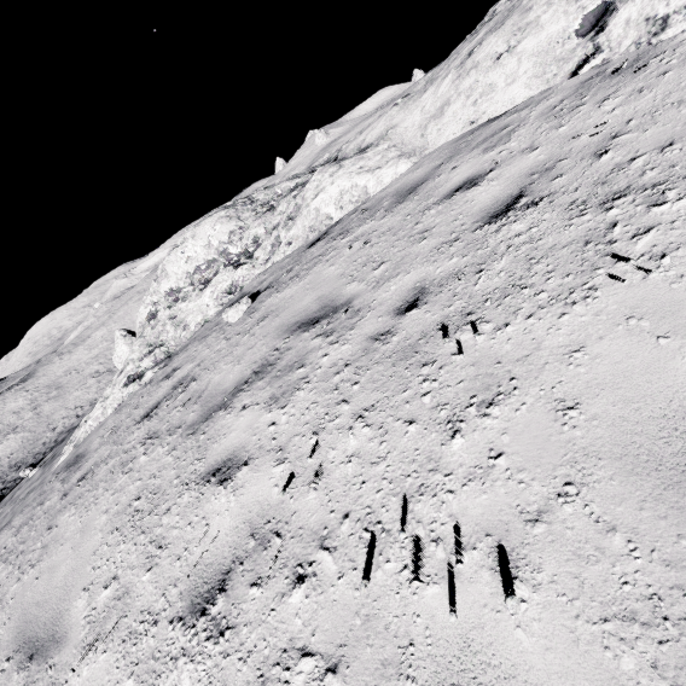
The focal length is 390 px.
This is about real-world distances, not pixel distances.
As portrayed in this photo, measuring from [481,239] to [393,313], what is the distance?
1079 millimetres

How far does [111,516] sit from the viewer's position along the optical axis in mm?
4374

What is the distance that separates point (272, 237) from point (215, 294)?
189 centimetres

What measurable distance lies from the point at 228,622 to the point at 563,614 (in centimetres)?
203

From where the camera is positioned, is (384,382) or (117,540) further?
(117,540)

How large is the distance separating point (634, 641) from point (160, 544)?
3482 millimetres

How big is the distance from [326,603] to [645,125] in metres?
4.44

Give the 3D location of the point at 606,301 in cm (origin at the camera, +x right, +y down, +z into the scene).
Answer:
(160, -26, 235)

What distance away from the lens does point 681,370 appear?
185 cm

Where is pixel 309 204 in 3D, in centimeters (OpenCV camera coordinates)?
(-71, -295, 819)

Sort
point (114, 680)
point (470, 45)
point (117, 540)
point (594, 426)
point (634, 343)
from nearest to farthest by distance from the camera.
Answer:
point (594, 426), point (634, 343), point (114, 680), point (117, 540), point (470, 45)

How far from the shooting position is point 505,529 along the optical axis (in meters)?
1.89

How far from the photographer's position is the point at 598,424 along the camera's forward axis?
6.33ft

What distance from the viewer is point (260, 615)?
242cm

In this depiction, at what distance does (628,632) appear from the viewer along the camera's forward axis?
1441 mm

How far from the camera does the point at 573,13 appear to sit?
536 centimetres

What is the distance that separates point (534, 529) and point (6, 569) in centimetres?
697

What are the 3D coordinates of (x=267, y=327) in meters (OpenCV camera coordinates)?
(-1.06, -0.22, 5.42)

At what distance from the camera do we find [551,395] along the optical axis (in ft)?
7.09

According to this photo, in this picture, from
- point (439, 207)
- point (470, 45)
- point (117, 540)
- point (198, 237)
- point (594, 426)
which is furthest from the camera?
point (198, 237)

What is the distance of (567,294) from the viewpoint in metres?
2.57

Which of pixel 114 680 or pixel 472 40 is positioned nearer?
pixel 114 680

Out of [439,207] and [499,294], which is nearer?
[499,294]
